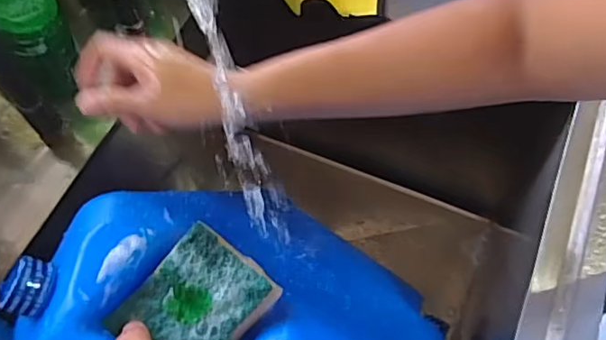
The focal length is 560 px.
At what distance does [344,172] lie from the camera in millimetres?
915

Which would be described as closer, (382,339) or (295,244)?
(382,339)

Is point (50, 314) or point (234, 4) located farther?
point (234, 4)

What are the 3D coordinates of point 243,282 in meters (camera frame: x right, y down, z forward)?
(-0.040, 0.077, 0.385)

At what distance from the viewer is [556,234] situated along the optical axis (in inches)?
19.75

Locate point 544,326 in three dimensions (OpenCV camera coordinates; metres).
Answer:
(0.200, 0.130, 0.461)

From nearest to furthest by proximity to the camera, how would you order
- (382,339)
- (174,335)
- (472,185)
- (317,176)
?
1. (174,335)
2. (382,339)
3. (472,185)
4. (317,176)

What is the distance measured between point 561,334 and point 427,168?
421mm

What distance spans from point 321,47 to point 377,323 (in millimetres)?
222

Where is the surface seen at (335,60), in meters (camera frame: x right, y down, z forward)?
(0.024, -0.081, 0.414)

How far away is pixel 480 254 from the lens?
2.770 ft

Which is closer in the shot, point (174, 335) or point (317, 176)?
point (174, 335)

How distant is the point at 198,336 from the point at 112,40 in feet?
0.761

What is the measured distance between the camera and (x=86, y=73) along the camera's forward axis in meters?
0.433

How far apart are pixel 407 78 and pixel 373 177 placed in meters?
0.503

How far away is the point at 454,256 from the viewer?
849mm

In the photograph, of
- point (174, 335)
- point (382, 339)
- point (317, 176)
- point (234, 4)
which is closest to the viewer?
point (174, 335)

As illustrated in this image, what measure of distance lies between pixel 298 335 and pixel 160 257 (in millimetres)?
112

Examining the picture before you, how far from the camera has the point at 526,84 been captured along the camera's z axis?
0.406 metres

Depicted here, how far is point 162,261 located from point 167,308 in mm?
34

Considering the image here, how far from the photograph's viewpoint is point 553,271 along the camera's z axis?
48.5 centimetres

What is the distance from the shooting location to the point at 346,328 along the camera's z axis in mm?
412

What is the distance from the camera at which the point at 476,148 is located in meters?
0.781
